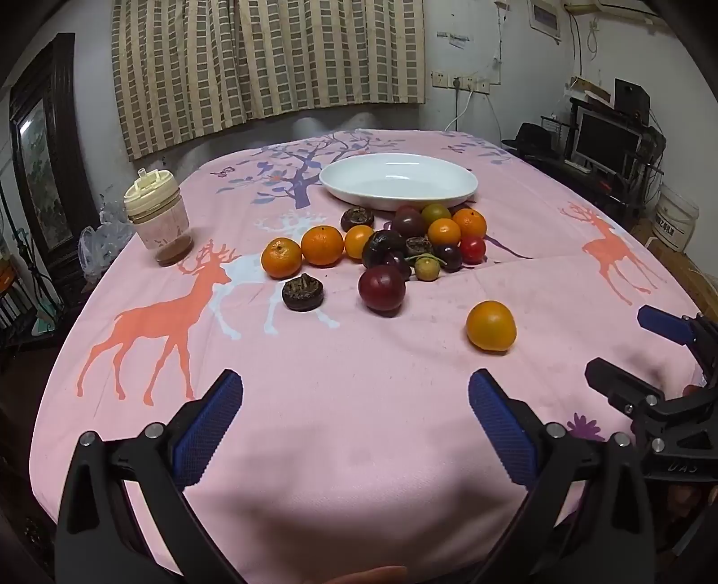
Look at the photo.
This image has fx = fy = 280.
lens-to-spot at column 355, row 80 distance (centimeters) ... 94.7
the spot at column 355, row 80 → the spot at column 368, row 165 length (centimeters) ... 83.3
Euclidean distance the spot at column 359, row 338 to the spot at column 402, row 486 (centimeters) ... 11.7
the spot at column 395, row 112 depth (centimeters) ... 110.2
range the spot at column 395, row 112 to the spot at column 158, row 130 (centimeters) ... 110.9
viewer distance to the spot at column 402, row 486 (centimeters) ... 13.0
which nearer the spot at column 158, row 130 or the spot at column 263, row 362 ... spot at column 263, row 362
